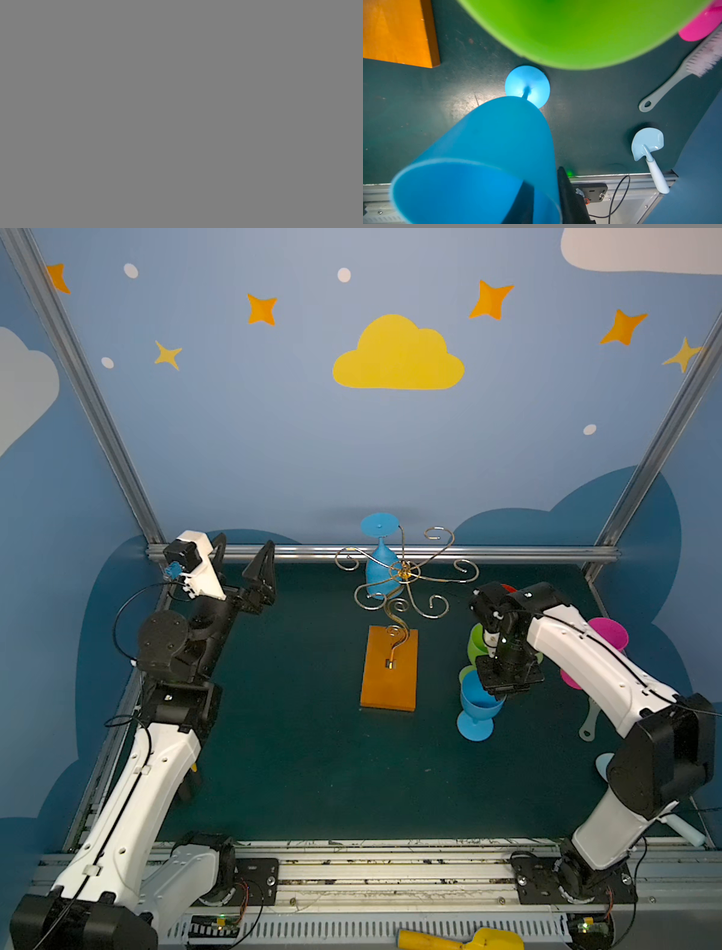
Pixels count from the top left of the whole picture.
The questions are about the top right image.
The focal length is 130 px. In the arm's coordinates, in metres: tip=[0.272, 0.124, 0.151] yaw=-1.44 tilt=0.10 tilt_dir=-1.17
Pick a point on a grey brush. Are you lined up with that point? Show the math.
Grey brush: pixel (682, 76)
Where the gripper would land: (536, 100)
Offset right in the image: about 0.265 m
Offset up in the image: about 0.035 m
Image right, in the arm's axes = (cos(yaw), sin(yaw)) = (cos(-1.44), sin(-1.44)) = (0.130, -0.991)
Image up, in the arm's axes = (-sin(yaw), cos(yaw)) = (0.991, 0.130)
Move = offset right * image right + offset up * image up = 0.265 * (0.130, -0.991) + 0.035 * (0.991, 0.130) = (0.069, -0.258) m
Goal = tip + move = (0.272, 0.124) + (0.069, -0.258) = (0.341, -0.134) m
Length of the move = sqrt(0.069^2 + (-0.258)^2) = 0.267 m
Lined up (within 0.02 m)? 0.267 >= 0.02, so no
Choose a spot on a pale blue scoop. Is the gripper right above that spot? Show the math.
Pale blue scoop: pixel (648, 143)
Where the gripper would land: (536, 100)
Offset right in the image: about 0.257 m
Offset up in the image: about -0.110 m
Image right, in the arm's axes = (cos(yaw), sin(yaw)) = (cos(-1.44), sin(-1.44)) = (0.130, -0.991)
Image up, in the arm's axes = (-sin(yaw), cos(yaw)) = (0.991, 0.130)
Move = offset right * image right + offset up * image up = 0.257 * (0.130, -0.991) + (-0.110) * (0.991, 0.130) = (-0.076, -0.269) m
Goal = tip + move = (0.272, 0.124) + (-0.076, -0.269) = (0.196, -0.145) m
Length of the move = sqrt((-0.076)^2 + (-0.269)^2) = 0.280 m
Lined up (within 0.02 m)? 0.280 >= 0.02, so no
